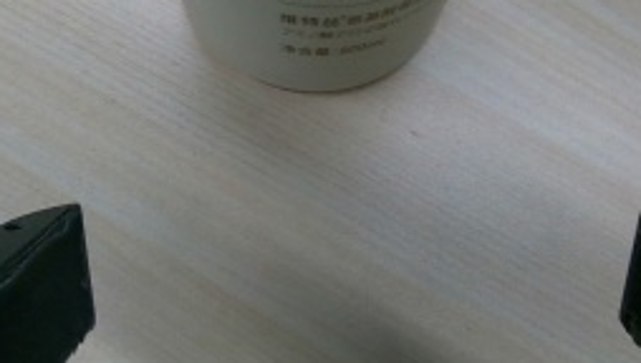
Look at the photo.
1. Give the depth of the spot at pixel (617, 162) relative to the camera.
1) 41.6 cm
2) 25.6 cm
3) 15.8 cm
3
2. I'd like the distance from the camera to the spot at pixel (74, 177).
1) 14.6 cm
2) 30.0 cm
1
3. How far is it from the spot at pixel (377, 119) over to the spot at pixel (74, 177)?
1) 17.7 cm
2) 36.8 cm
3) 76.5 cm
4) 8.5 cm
4
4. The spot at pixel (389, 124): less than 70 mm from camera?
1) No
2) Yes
1
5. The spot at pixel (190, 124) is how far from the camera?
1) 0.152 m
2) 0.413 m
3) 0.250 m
1
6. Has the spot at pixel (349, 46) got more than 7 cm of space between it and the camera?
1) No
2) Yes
2
